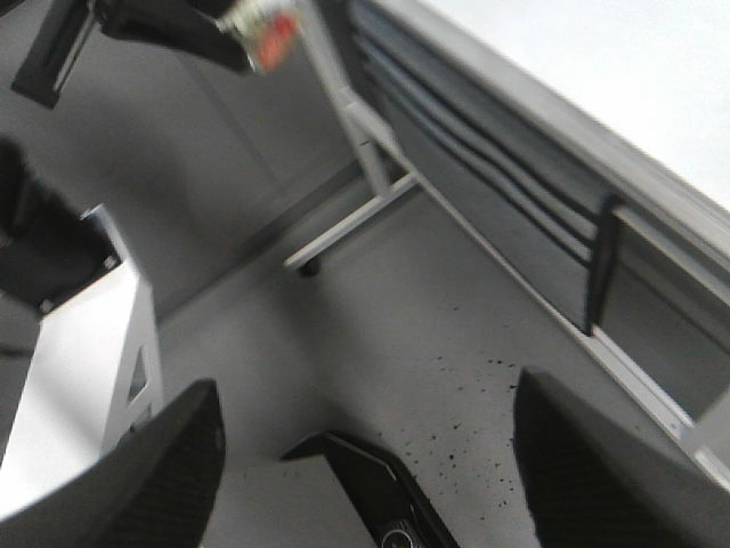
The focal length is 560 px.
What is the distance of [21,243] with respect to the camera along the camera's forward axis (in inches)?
17.74

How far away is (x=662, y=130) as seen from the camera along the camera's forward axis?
31.2 centimetres

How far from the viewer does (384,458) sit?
103.7 cm

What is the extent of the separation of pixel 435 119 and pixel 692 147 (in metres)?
0.36

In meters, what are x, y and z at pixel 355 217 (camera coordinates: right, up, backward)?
(-0.034, 0.105, -1.315)

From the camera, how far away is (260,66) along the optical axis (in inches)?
11.88

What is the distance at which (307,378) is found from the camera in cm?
122.6

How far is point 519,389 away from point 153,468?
2.69 inches

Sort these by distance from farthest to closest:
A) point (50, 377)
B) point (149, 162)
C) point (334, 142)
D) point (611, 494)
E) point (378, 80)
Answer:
point (334, 142) > point (149, 162) > point (378, 80) > point (50, 377) > point (611, 494)

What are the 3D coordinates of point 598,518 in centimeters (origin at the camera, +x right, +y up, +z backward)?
(3.2, -3.6, -7.9)

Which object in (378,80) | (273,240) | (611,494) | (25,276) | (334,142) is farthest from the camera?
(273,240)

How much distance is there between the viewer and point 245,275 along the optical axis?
1379mm

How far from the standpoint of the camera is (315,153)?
1.24m

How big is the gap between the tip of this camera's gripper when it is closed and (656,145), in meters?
0.27

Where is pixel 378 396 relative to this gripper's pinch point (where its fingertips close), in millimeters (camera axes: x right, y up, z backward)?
(17, -249, -1049)

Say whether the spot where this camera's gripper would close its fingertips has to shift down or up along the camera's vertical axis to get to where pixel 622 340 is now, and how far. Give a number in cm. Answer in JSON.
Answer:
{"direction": "down", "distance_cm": 5.5}

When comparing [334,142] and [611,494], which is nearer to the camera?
[611,494]

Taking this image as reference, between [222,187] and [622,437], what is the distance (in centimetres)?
115.7

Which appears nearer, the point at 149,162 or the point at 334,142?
the point at 149,162

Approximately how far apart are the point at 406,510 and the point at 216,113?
776 mm

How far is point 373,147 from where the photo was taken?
3.738 feet

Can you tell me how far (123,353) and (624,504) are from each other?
514 millimetres

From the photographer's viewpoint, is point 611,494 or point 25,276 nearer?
point 611,494

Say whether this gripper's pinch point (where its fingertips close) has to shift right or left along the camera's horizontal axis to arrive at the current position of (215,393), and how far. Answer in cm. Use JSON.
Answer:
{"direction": "left", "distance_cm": 3.0}

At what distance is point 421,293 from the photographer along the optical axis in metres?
1.25

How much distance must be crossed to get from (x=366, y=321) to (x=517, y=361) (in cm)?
33.6

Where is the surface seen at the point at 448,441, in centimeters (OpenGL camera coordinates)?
(15.3, -34.7, -108.5)
